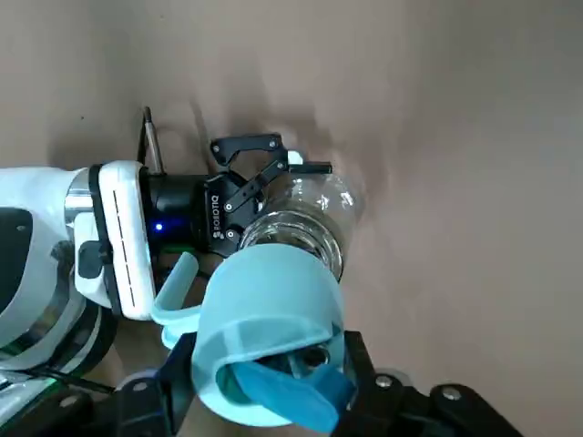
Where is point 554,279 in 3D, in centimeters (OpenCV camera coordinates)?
(24.9, 5.7, 33.2)

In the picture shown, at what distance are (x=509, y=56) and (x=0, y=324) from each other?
1.468 feet

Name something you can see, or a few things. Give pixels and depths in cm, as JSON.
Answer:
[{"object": "lid", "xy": [263, 329], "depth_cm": 12.2}, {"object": "jar", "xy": [305, 213], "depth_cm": 25.3}]

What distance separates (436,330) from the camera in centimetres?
36.9

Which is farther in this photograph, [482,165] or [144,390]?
[482,165]

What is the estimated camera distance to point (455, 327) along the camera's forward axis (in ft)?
1.193

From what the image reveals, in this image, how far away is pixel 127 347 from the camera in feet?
1.484

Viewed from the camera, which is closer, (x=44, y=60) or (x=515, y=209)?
(x=515, y=209)

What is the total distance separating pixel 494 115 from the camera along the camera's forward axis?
0.302m

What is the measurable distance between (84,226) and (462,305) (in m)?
0.359

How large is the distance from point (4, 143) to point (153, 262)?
29.9 centimetres

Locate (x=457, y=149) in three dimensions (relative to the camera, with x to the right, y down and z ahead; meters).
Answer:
(0.148, -0.063, 0.315)

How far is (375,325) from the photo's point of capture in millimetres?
380

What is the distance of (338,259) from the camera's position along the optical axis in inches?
9.47

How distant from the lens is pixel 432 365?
15.00 inches

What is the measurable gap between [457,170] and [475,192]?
2.7cm

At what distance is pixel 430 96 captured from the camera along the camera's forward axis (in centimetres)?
30.7

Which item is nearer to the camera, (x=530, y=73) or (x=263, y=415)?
(x=263, y=415)
